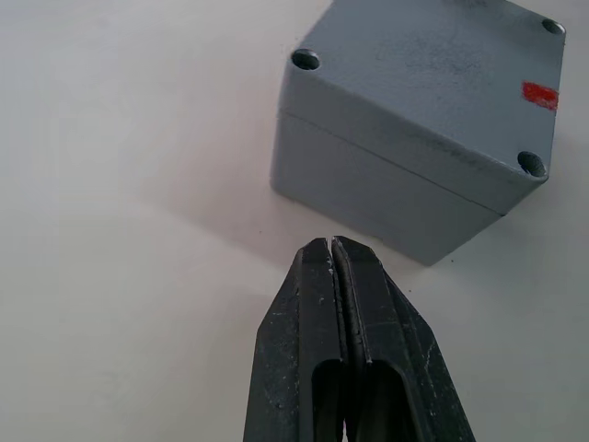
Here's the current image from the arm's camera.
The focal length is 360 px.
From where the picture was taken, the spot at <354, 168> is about 112 millimeters away.
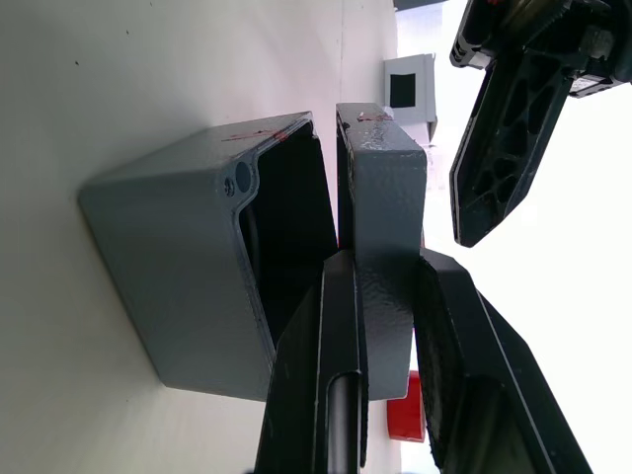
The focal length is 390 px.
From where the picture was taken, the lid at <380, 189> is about 84 millimeters away.
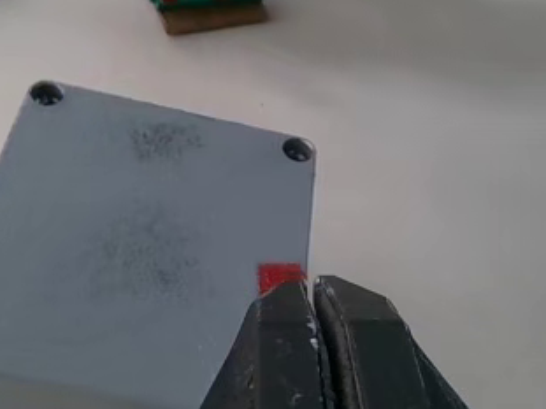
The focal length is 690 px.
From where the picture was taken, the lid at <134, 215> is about 141 millimeters away.
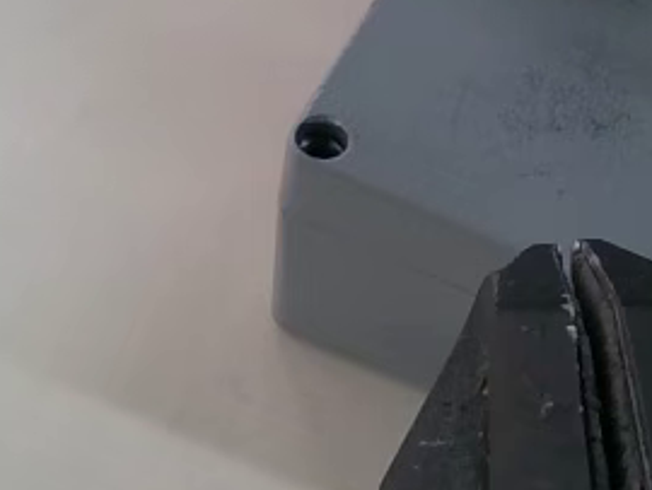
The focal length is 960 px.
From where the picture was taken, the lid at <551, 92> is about 141 millimeters away.
